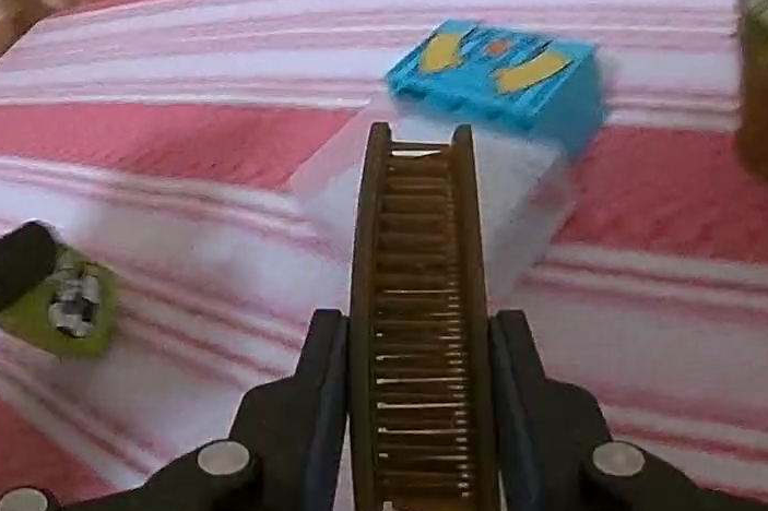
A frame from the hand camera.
Depth-wise, which is further back, the cloth seen at 747,353 or the blue toy brick seen at 517,82? Reply in plain English.
Answer:
That's the blue toy brick.
How long would the blue toy brick seen at 517,82 be if I held it up to a ruler? Reply in plain English.
Answer:
I make the blue toy brick seen at 517,82 about 68 mm.
The blue toy brick seen at 517,82 from the cloth seen at 747,353, distance? Reply in plain English.
Answer:
106 mm
